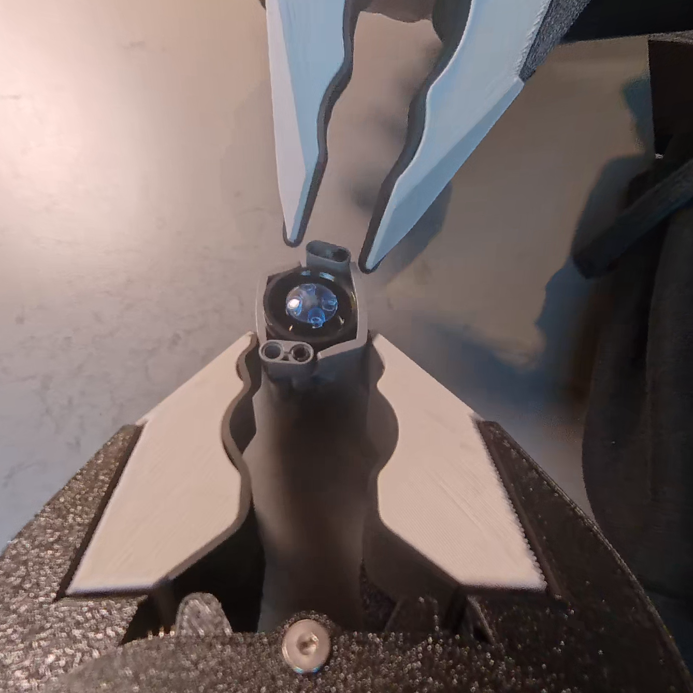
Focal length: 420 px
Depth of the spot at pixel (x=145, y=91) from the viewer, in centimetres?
Approximately 19.5 centimetres

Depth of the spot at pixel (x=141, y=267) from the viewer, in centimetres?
Approximately 16.4 centimetres

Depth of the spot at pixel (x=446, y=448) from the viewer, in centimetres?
Approximately 8.8 centimetres

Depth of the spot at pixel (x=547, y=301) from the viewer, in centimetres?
Approximately 18.4 centimetres

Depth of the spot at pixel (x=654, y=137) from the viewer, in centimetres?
Approximately 22.7 centimetres

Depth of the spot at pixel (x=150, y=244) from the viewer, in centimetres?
Approximately 16.8 centimetres

